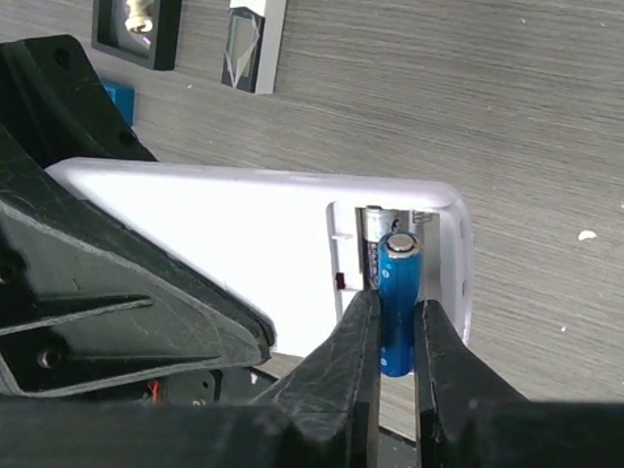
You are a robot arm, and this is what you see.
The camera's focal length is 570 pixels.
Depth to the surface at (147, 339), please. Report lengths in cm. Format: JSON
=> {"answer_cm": 17.8}
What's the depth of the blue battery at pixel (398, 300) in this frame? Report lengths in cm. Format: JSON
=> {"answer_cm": 13.2}
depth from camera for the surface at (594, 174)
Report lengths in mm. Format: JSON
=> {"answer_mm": 310}
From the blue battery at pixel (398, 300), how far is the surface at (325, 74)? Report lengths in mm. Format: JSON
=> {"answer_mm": 293}
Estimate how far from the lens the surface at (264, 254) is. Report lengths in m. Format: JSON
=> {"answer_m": 0.159}
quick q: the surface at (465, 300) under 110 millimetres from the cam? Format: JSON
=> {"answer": false}
